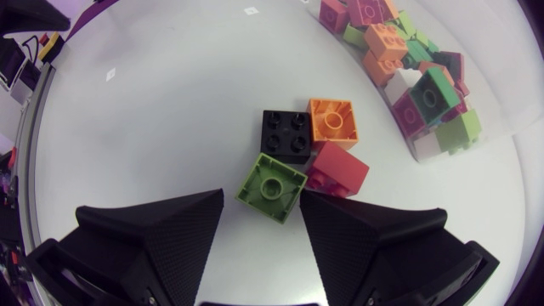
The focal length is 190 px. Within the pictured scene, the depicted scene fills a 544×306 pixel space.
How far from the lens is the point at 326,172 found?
0.102 meters

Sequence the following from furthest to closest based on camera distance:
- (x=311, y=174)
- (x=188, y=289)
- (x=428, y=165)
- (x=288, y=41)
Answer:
(x=288, y=41), (x=428, y=165), (x=311, y=174), (x=188, y=289)

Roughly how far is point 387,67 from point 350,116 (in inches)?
2.56

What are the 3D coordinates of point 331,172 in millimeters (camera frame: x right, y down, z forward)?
(37, 16, 102)

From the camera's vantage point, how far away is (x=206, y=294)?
0.102 m

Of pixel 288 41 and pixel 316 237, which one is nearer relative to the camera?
pixel 316 237

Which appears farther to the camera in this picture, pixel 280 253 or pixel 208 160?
pixel 208 160

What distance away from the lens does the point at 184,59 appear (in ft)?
0.580

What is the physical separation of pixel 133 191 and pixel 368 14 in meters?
0.238

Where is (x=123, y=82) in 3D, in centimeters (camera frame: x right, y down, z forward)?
(-16.2, -7.1, 17.1)

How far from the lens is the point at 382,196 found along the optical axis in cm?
12.5

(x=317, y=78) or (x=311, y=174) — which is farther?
(x=317, y=78)

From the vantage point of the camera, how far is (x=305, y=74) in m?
0.165

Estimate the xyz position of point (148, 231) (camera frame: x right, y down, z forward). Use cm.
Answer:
(-3.2, 2.4, 4.2)

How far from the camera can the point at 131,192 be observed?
0.129 metres

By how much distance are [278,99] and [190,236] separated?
0.121 meters

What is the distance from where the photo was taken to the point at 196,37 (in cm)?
18.9

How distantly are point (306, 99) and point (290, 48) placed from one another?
2.53 inches

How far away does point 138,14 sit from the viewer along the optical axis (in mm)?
234

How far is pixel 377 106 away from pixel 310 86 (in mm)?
66

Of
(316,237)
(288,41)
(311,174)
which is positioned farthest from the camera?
(288,41)

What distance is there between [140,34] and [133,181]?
0.702 ft

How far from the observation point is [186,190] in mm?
130
